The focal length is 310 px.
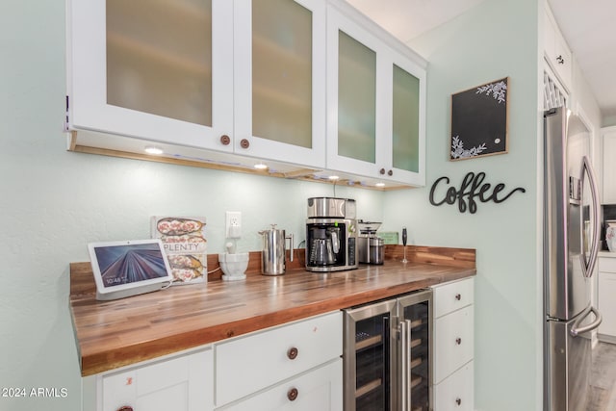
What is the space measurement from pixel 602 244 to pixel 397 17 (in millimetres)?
3838

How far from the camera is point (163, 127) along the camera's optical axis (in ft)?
3.46

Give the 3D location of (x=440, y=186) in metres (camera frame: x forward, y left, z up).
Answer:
(2.12, -0.91, 0.13)

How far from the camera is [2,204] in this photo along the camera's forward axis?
1015 millimetres

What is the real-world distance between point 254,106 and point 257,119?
0.18 ft

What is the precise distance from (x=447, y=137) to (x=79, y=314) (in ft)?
7.09

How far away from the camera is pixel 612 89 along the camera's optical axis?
324cm

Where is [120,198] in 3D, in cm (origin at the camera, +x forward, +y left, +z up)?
(124, 75, 3)

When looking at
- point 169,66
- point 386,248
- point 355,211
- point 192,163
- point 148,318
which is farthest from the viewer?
point 386,248

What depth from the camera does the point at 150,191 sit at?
1.31m

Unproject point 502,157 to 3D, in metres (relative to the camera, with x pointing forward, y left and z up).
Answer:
(1.84, -1.16, 0.29)

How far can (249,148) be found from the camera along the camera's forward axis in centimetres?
126

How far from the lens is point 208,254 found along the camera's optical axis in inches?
57.5

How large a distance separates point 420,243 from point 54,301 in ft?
6.68

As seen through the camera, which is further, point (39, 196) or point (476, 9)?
point (476, 9)

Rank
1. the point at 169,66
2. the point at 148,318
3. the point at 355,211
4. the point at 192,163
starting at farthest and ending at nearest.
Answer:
the point at 355,211 > the point at 192,163 > the point at 169,66 > the point at 148,318

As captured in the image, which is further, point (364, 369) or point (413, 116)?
point (413, 116)

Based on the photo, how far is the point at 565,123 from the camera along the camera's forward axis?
1.66m

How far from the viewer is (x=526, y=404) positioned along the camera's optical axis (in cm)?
169

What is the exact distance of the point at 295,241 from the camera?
1859mm

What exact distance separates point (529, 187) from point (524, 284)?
547 millimetres

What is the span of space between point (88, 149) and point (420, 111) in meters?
1.96

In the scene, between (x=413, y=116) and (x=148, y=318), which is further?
(x=413, y=116)
